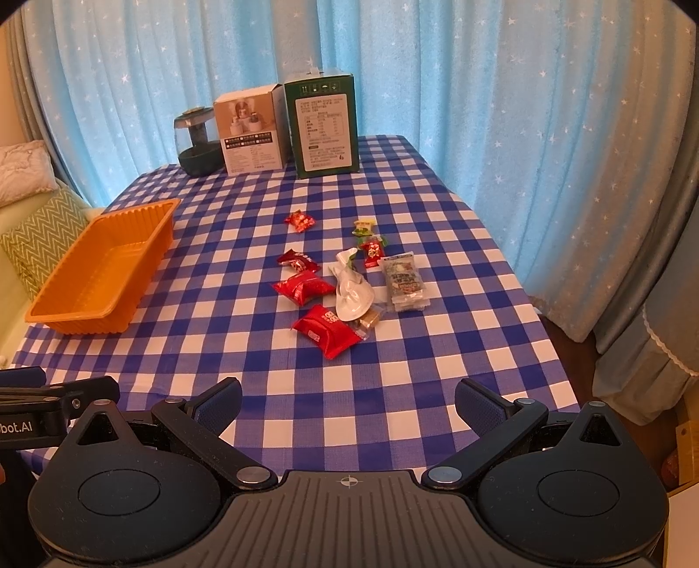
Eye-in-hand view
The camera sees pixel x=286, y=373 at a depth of 0.320m.
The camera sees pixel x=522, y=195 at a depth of 0.858m.
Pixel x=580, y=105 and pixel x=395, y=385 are 0.949m apart.
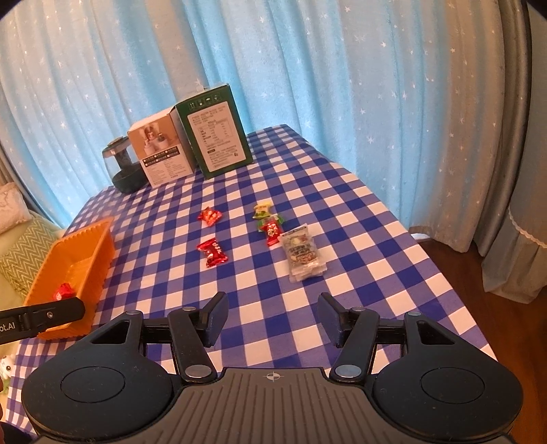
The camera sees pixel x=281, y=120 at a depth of 0.816m.
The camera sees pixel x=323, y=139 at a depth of 0.897m.
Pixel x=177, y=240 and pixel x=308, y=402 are 0.443m apart.
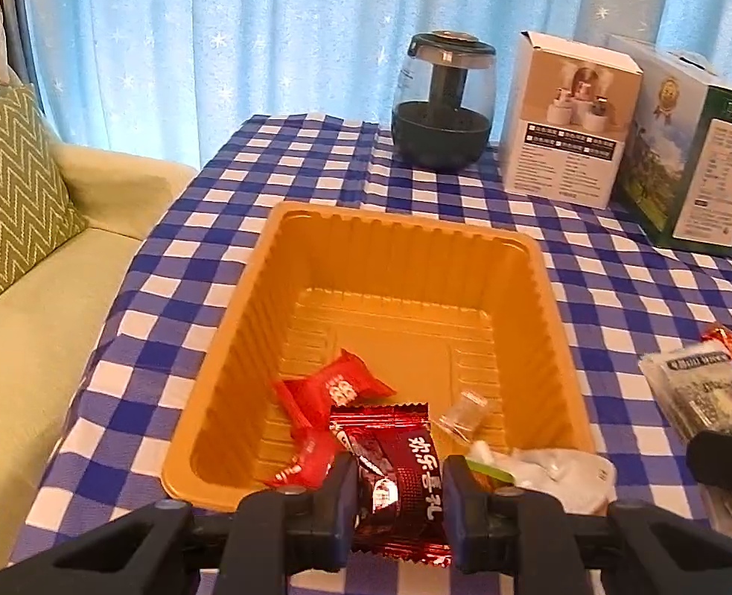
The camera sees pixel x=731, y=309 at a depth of 0.493m.
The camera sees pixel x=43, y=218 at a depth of 1.018m.
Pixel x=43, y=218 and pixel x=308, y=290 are 0.858m apart.
